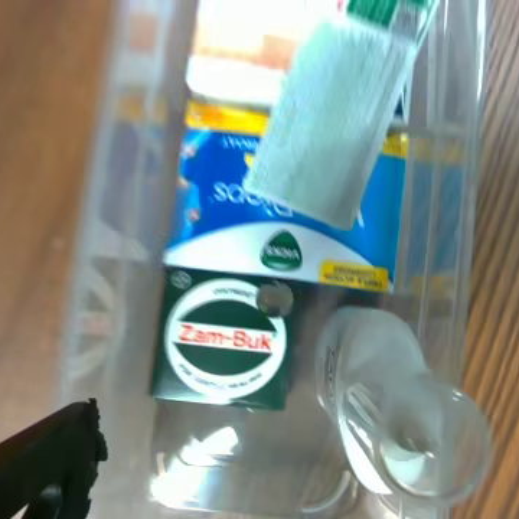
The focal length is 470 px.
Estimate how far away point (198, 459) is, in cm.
25.6
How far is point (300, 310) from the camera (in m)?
0.246
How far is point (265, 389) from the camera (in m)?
0.233
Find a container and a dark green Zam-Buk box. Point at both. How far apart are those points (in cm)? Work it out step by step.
Container: at (235, 462), depth: about 25.7 cm
Dark green Zam-Buk box: at (229, 312), depth: about 23.3 cm
Gap in the image plane: about 8.5 cm
Depth gap = 25.7 - 23.3 = 2.4 cm
Total distance = sqrt(gap in the image plane^2 + depth gap^2) = sqrt(8.5^2 + 2.4^2) = 8.8 cm
